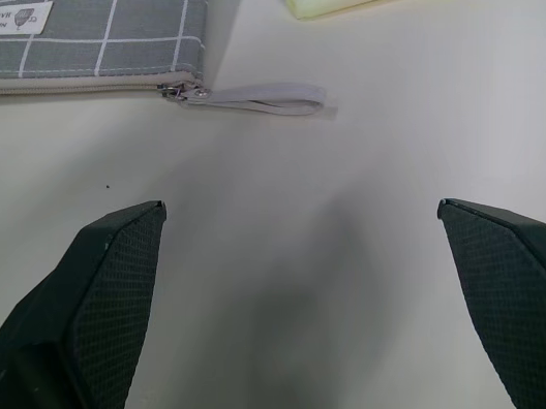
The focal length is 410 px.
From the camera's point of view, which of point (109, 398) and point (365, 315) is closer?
point (109, 398)

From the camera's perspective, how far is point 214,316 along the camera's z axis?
5.15 inches

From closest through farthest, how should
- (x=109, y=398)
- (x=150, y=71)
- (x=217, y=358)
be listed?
(x=109, y=398), (x=217, y=358), (x=150, y=71)

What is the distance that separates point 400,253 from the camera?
0.469ft

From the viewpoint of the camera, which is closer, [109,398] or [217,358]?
[109,398]

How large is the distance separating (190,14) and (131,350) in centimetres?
18.8

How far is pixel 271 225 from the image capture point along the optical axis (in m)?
0.154

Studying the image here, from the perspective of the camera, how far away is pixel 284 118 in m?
0.189

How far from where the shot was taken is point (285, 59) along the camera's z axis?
21.4cm

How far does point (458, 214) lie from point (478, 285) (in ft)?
0.057

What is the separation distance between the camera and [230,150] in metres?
0.179

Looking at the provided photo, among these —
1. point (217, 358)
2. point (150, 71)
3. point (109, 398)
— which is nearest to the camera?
point (109, 398)

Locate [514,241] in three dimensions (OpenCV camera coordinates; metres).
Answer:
(0.043, 0.007, 0.074)

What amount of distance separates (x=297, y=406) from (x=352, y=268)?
0.047 metres

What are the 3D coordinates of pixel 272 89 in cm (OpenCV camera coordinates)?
(0.0, -5.6, 19.8)

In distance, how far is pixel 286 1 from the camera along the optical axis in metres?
0.244

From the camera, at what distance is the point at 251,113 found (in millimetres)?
192

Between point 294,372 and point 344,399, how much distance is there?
0.053ft

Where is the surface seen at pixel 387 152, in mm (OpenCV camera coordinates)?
(48, -22, 173)

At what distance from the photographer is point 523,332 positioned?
0.071 meters

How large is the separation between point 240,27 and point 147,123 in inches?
3.52
